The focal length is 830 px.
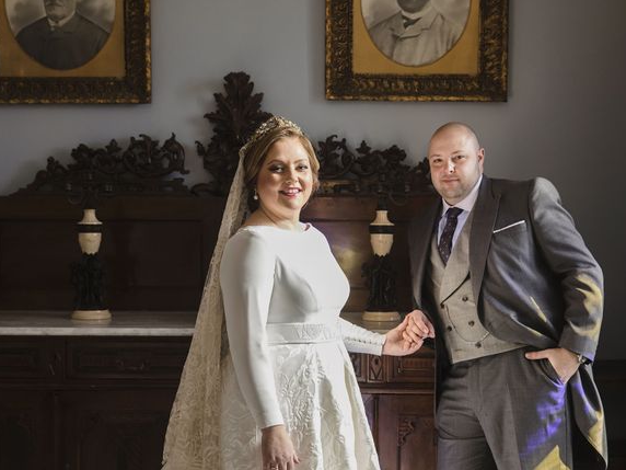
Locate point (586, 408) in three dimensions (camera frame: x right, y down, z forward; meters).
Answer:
(0.83, 0.52, 2.49)

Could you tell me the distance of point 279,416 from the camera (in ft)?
6.84

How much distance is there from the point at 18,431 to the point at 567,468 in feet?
6.94

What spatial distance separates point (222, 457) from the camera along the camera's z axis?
2172 mm

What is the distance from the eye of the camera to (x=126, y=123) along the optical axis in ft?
12.7

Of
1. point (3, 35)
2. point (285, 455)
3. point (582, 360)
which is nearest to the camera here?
point (285, 455)

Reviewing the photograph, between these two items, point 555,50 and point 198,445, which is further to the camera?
point 555,50

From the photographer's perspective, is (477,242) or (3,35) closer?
(477,242)

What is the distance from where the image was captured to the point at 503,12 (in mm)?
3751

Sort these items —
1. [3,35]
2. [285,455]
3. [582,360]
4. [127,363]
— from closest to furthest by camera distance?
[285,455]
[582,360]
[127,363]
[3,35]

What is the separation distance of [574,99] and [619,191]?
0.47 meters

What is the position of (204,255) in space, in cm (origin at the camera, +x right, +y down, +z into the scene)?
(-50, 10, 384)

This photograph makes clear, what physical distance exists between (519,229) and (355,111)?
58.8 inches

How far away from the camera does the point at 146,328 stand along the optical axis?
10.8ft

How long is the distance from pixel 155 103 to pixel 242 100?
0.42 meters

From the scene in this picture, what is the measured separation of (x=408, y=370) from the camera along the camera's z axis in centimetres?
320

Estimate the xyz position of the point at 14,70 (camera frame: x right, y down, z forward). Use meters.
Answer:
(-1.38, -0.76, 3.88)

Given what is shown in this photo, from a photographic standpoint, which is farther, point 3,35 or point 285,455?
point 3,35

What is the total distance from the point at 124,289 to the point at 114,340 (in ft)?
1.97

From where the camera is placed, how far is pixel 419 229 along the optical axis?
2.76 meters

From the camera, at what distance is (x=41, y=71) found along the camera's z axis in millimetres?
3874

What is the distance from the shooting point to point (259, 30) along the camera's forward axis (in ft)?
12.6

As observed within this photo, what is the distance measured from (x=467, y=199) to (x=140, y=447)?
1.66 metres
